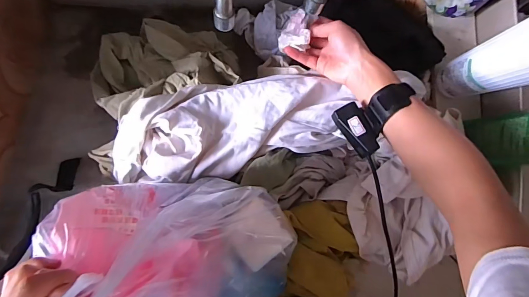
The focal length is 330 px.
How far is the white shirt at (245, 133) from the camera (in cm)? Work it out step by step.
Edge pixels: (118, 130), (355, 99)
Real size ≈ 34.7 cm
Size in the image = sqrt((355 - 118)^2 + (130 - 99)^2) = 239 px
Distance = focal length * real size / size in the image = 330 * 34.7 / 239 = 47.9 cm
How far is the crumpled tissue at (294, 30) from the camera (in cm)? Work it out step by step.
Edge pixels: (300, 8), (300, 51)
Real size ≈ 6.2 cm
Size in the image = 51 - 8 = 43 px
Distance = focal length * real size / size in the image = 330 * 6.2 / 43 = 47.6 cm
